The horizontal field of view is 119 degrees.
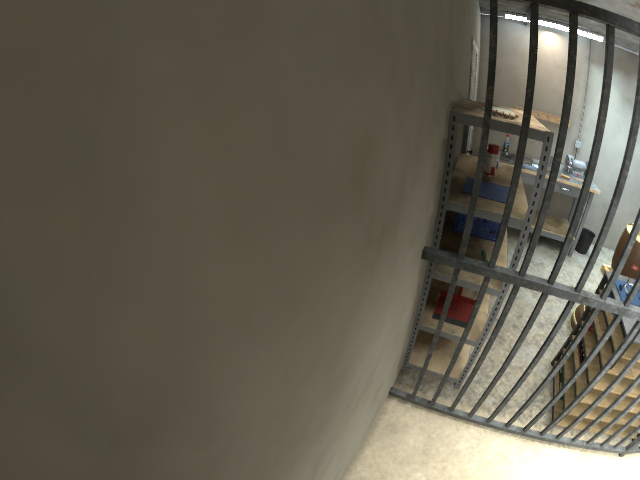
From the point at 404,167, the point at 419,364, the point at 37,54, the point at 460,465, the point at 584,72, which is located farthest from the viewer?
the point at 584,72

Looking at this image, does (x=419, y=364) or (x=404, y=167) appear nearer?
(x=404, y=167)

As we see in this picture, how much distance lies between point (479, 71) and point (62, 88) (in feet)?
13.250

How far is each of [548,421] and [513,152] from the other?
10.142 ft

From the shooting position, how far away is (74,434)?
0.113 meters

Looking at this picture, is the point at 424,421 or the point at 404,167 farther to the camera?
the point at 424,421

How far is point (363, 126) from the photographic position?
0.361 meters

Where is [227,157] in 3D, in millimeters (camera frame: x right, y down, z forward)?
(-59, -53, 186)

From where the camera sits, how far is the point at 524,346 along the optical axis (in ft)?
6.240

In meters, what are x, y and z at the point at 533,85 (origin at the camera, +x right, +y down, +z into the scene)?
(0.621, -0.449, 0.663)

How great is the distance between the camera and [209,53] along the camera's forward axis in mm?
147

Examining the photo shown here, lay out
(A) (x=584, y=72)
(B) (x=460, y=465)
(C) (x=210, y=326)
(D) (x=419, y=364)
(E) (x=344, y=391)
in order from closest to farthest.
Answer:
(C) (x=210, y=326)
(E) (x=344, y=391)
(B) (x=460, y=465)
(D) (x=419, y=364)
(A) (x=584, y=72)

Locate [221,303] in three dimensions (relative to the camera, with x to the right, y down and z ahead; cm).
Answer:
(-7.3, 4.7, 21.6)

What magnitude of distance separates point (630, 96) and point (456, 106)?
10.826ft

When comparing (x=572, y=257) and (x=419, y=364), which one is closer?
(x=419, y=364)

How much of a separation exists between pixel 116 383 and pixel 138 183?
4.65 inches

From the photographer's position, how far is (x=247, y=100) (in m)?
0.186

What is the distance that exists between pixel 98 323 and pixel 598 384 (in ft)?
6.597

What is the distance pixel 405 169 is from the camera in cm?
59.6

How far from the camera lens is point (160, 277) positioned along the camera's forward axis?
0.162 meters

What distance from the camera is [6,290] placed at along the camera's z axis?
0.265 feet

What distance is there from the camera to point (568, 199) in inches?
119.76

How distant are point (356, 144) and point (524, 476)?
6.444ft
